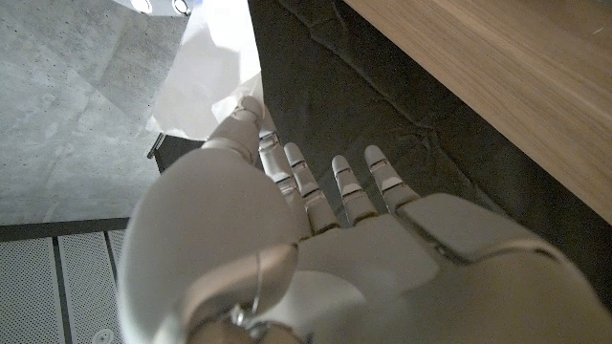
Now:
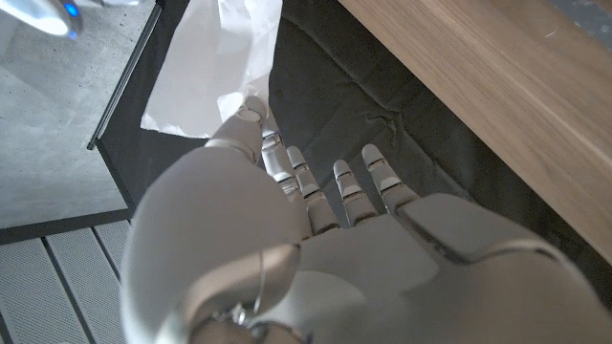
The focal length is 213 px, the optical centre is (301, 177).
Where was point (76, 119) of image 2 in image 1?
[142, 133]
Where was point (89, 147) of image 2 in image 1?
[148, 156]
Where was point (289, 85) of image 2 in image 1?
[320, 103]
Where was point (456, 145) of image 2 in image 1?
[501, 166]
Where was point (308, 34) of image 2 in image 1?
[341, 57]
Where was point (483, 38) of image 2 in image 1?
[521, 44]
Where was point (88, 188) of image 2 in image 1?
[144, 193]
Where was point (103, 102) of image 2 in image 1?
hidden
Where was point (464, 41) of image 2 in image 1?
[500, 50]
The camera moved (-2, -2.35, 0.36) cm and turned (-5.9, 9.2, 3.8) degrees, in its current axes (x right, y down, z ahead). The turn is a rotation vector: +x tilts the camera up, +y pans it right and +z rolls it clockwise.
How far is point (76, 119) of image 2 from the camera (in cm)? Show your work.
Same point in image 1: (142, 133)
Lens distortion: small
Without the rotation = (142, 133) rotated by (5.9, -9.2, -3.8) degrees = (71, 115)
Shift in x = 71 - 76 = -5 px, too small to triangulate
Estimated depth ≈ 85.3 cm
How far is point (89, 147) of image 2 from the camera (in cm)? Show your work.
Same point in image 1: (148, 156)
Lens distortion: small
Without the rotation = (148, 156) rotated by (5.9, -9.2, -3.8) degrees = (84, 142)
Shift in x = 84 - 89 = -5 px, too small to triangulate
Estimated depth ≈ 86.6 cm
